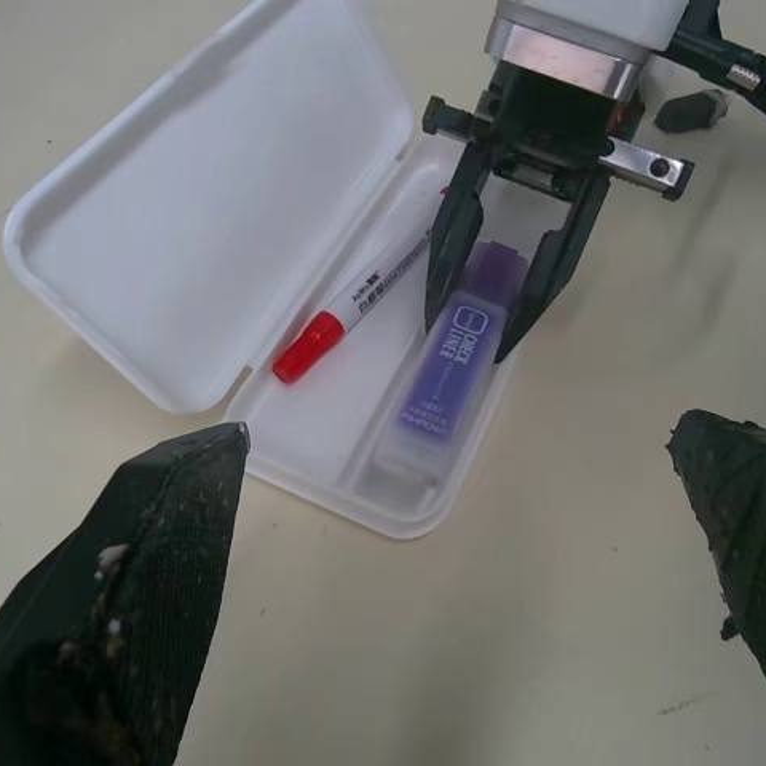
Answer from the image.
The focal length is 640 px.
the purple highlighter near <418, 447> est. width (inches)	1
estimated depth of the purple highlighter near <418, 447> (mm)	227
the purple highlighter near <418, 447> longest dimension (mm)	99
